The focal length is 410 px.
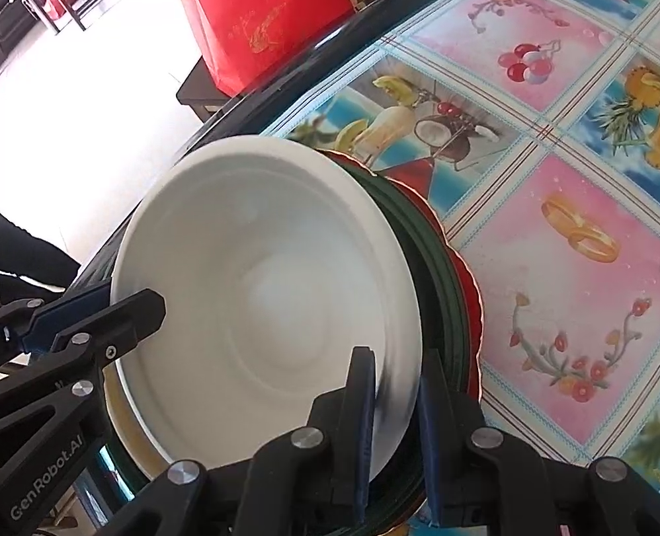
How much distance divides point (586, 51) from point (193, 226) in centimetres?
29.8

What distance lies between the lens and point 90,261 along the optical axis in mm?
287

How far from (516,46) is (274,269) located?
0.245 meters

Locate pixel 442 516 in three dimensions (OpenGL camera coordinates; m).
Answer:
(0.019, -0.046, -0.063)

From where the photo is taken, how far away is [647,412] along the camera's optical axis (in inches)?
6.14

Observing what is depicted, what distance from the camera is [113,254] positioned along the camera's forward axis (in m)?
0.279

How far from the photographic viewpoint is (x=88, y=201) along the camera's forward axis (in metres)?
1.388

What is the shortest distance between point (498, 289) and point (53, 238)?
1.722 meters

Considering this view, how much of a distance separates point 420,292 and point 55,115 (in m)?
2.369

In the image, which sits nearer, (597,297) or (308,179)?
(308,179)

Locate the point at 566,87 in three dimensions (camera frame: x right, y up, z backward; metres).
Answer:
(0.160, 0.127, -0.227)

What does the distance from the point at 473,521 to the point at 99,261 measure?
306 mm

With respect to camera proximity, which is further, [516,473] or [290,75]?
[290,75]

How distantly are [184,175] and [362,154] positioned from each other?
13.5cm

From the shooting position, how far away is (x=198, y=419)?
0.162 meters

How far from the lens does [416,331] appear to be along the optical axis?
0.350 ft

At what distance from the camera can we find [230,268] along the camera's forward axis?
170 mm

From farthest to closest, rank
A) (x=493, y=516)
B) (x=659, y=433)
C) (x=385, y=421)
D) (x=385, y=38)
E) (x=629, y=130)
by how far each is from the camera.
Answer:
(x=385, y=38) → (x=629, y=130) → (x=659, y=433) → (x=385, y=421) → (x=493, y=516)

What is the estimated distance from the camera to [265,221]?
0.517 ft

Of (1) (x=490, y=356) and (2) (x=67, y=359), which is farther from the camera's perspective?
(1) (x=490, y=356)

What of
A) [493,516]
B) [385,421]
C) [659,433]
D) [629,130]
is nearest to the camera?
[493,516]

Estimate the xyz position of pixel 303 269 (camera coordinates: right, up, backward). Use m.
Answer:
(-0.011, -0.001, -0.162)

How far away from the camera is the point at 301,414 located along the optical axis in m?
0.155
